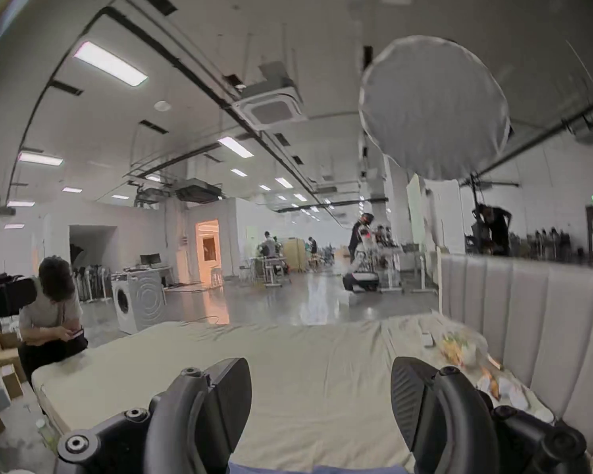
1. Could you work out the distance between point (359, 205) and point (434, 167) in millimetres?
6528
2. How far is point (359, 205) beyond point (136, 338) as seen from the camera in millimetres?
6352
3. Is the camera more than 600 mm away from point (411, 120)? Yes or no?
Yes
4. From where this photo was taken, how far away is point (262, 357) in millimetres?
863
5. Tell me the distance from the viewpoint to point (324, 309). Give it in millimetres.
3314
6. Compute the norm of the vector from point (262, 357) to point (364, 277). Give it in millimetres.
3542
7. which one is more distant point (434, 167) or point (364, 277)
point (364, 277)
